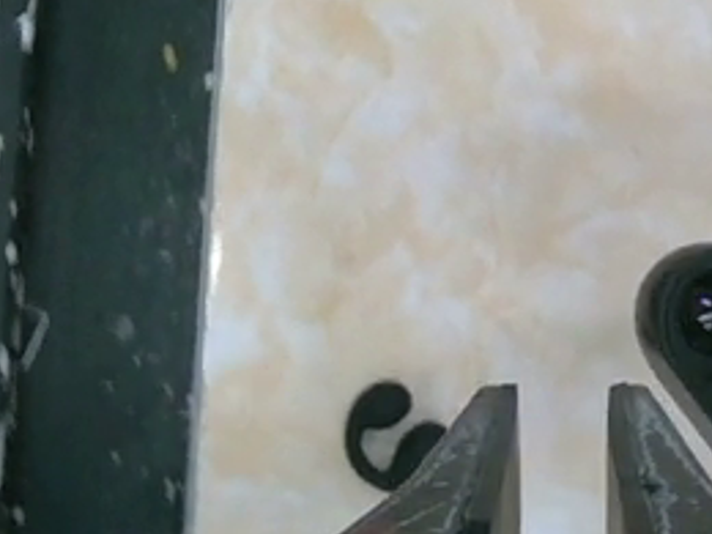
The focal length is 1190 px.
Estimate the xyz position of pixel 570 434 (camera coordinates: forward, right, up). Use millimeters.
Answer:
(301, 56, -43)

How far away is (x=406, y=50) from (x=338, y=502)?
0.365 feet

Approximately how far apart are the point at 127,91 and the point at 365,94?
0.179 feet

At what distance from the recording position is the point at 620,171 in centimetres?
31.0

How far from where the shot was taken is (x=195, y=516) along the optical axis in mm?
279

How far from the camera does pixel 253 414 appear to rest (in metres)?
0.283

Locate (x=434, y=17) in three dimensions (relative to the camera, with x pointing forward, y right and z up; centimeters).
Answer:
(30.0, 2.0, 6.3)

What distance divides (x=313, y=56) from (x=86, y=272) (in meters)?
0.072

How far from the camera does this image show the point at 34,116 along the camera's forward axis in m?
0.282

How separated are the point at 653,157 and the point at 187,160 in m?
0.120

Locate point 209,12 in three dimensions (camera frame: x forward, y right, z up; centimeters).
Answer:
(29.1, -3.3, 6.0)

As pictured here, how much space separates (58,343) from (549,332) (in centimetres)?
11.6

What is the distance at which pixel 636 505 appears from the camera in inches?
3.94

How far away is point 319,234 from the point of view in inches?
11.41

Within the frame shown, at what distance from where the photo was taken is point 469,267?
29.8 centimetres

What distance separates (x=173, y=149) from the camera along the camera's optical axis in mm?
287

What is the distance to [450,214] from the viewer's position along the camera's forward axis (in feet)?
0.977
